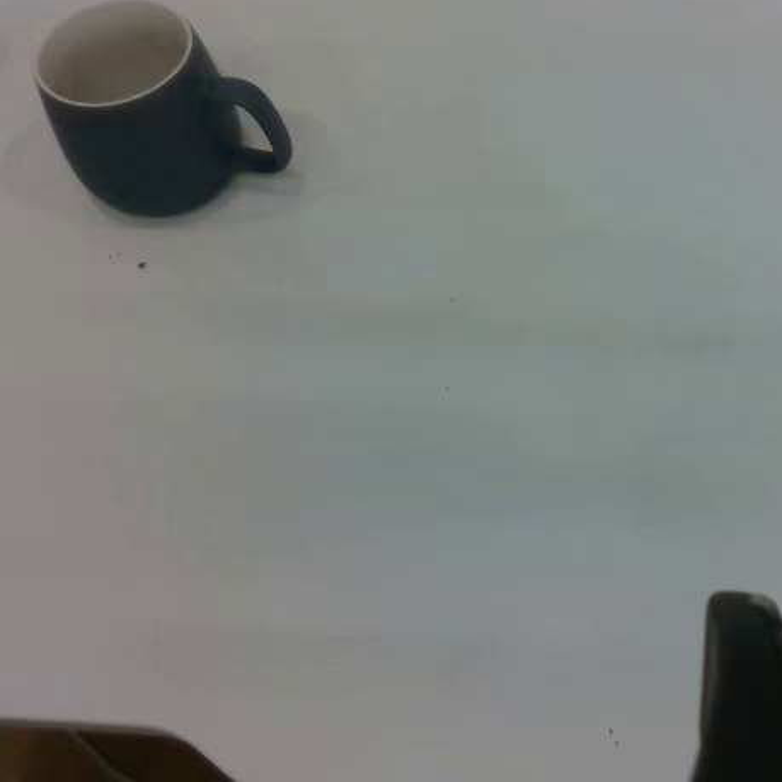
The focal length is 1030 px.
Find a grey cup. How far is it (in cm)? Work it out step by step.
Position in the image: (137, 109)
Endpoints: (60, 145), (219, 73)
Size in pixels = √((219 - 60)² + (145 - 73)²) = 175 px
True size ≈ 9.0 cm
Distance from the camera = focal length × true size / size in pixels = 1030 × 9.0 / 175 = 53.0 cm
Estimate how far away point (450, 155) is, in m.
0.608
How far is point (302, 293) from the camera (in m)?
0.562
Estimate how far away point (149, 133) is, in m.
0.534
